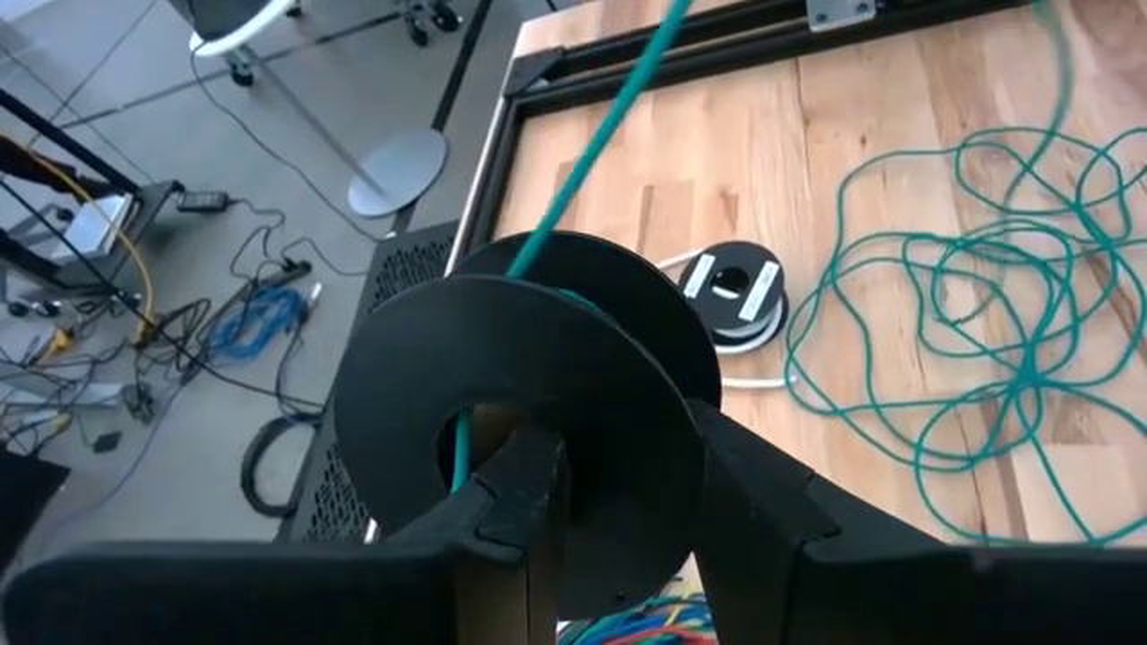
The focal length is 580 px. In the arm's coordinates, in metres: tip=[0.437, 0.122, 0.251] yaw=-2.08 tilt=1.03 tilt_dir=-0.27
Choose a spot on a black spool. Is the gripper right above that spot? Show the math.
Black spool: at (536, 387)
Spot straight below the gripper: (631, 429)
Gap right in the picture ≈ -0.007 m
Gap up in the picture ≈ -0.004 m
Picture right, in the arm's axes = (cos(yaw), sin(yaw)) = (cos(-2.08), sin(-2.08)) = (-0.487, -0.873)
Picture up, in the arm's axes = (-sin(yaw), cos(yaw)) = (0.873, -0.487)
Move = gap right * picture right + gap up * picture up = -0.007 * (-0.487, -0.873) + (-0.004) * (0.873, -0.487) = (0.000, 0.008) m
Target = tip + move = (0.437, 0.122) + (0.000, 0.008) = (0.437, 0.130) m
Distance to move = sqrt(0.000^2 + 0.008^2) = 0.008 m
Lined up (within 0.02 m)? 0.008 < 0.02, so yes
